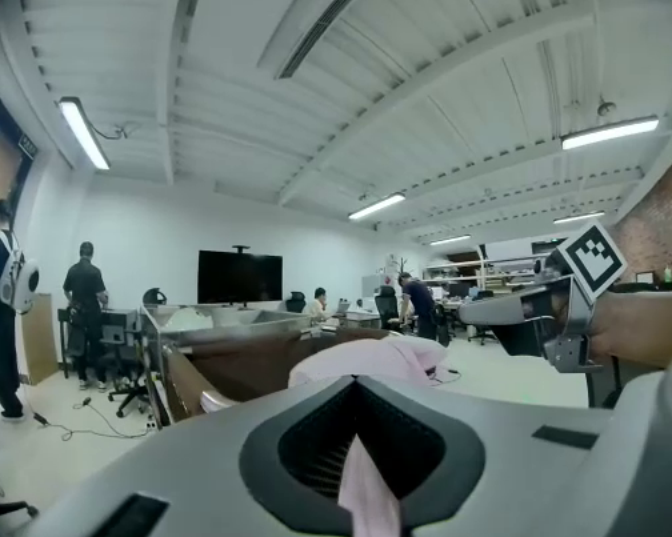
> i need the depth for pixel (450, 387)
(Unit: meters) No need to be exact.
1.9 m.
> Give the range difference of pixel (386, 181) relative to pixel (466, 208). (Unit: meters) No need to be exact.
-0.6 m.
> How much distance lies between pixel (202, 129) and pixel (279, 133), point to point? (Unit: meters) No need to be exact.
0.9 m.
